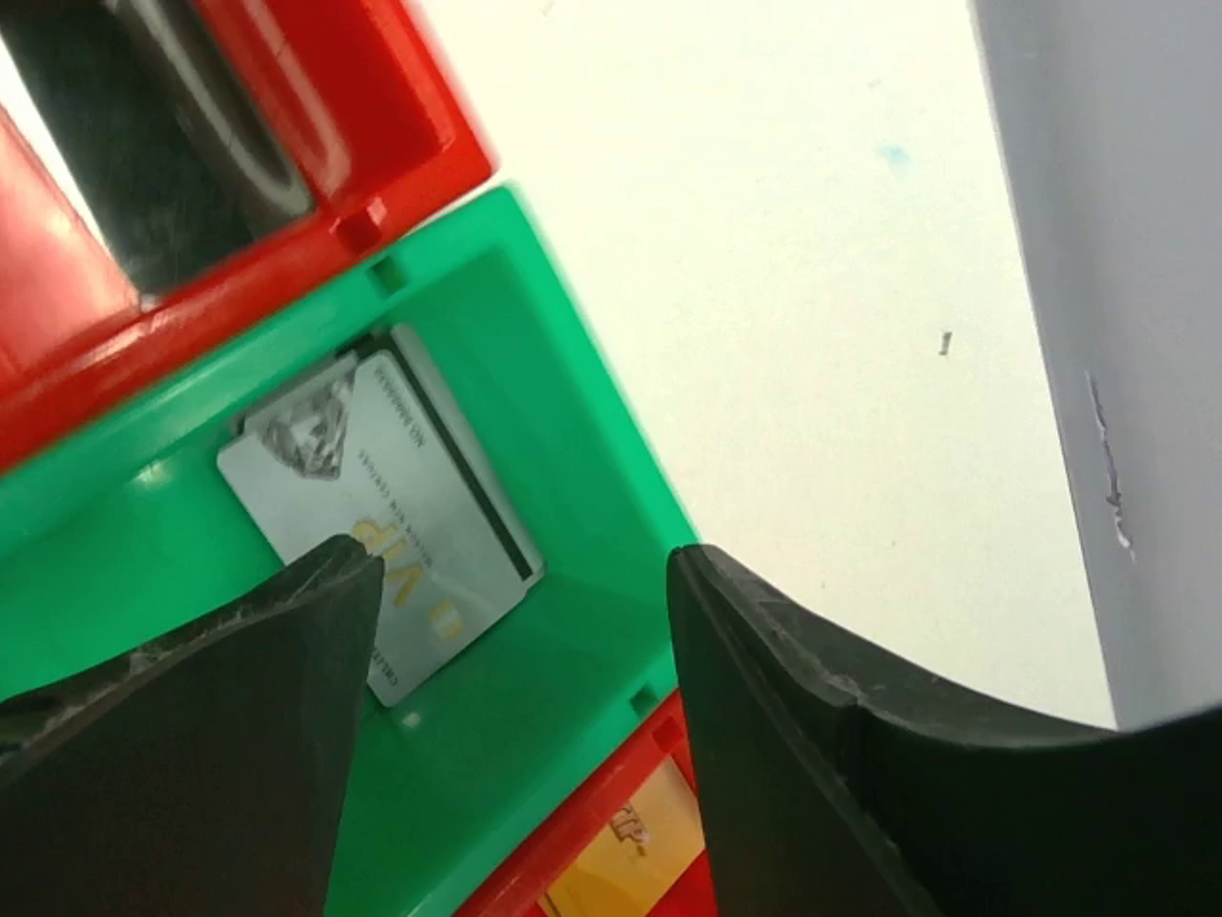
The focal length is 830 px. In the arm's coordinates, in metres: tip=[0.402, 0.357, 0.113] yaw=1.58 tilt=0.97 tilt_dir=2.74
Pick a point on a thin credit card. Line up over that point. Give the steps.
Thin credit card: at (354, 459)
Going straight down, the gripper lands at: (351, 513)
Gap right in the image: about -0.003 m
Gap up in the image: about 0.016 m
Image right, in the arm's axes = (cos(yaw), sin(yaw)) = (cos(1.58), sin(1.58)) = (-0.009, 1.000)
Image up, in the arm's axes = (-sin(yaw), cos(yaw)) = (-1.000, -0.009)
Move = gap right * image right + gap up * image up = -0.003 * (-0.009, 1.000) + 0.016 * (-1.000, -0.009) = (-0.016, -0.003) m
Goal = tip + move = (0.402, 0.357) + (-0.016, -0.003) = (0.386, 0.354) m
Length of the move = sqrt((-0.016)^2 + (-0.003)^2) = 0.016 m
Lined up already (within 0.02 m)? 0.016 < 0.02, so yes
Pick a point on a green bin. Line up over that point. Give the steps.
Green bin: at (105, 543)
Going straight down, the gripper lands at: (351, 513)
Gap right in the image: about -0.063 m
Gap up in the image: about -0.004 m
Image right, in the arm's axes = (cos(yaw), sin(yaw)) = (cos(1.58), sin(1.58)) = (-0.009, 1.000)
Image up, in the arm's axes = (-sin(yaw), cos(yaw)) = (-1.000, -0.009)
Move = gap right * image right + gap up * image up = -0.063 * (-0.009, 1.000) + (-0.004) * (-1.000, -0.009) = (0.005, -0.063) m
Goal = tip + move = (0.402, 0.357) + (0.005, -0.063) = (0.407, 0.294) m
Length of the move = sqrt(0.005^2 + (-0.063)^2) = 0.063 m
Lined up already (within 0.02 m)? 0.063 >= 0.02, so no
